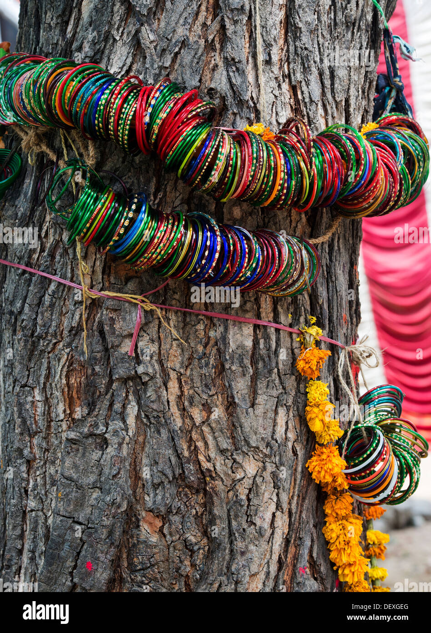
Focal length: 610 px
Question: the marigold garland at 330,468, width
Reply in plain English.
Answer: Probably around 3.2cm.

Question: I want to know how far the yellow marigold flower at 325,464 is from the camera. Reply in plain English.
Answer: It's 55.1cm away.

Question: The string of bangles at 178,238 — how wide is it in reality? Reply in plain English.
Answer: I'd put it at 5.4cm.

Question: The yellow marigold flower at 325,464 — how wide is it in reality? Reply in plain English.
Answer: I'd put it at 3.6cm.

